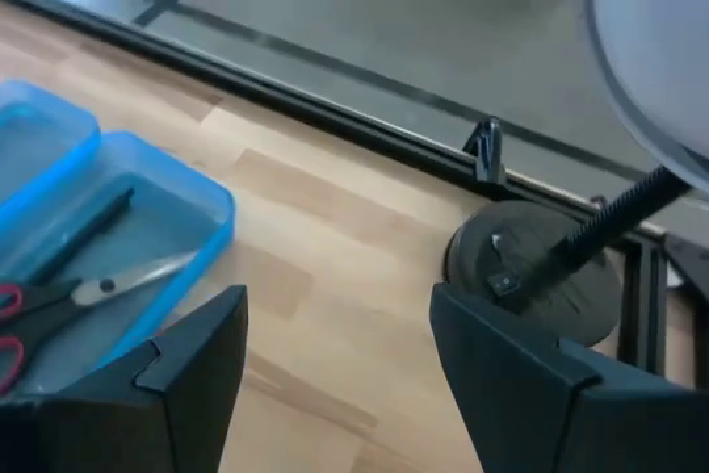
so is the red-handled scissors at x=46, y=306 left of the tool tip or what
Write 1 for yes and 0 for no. 1
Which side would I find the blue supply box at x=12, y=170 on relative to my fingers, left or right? The answer is left.
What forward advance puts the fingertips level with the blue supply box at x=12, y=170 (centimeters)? About 26.7 cm.
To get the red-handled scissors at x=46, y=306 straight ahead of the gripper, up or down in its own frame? Move down.
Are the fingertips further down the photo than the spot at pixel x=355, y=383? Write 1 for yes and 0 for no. 0.
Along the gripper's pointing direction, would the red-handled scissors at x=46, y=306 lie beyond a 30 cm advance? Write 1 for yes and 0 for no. 0
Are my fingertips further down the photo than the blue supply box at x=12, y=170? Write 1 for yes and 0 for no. 1.
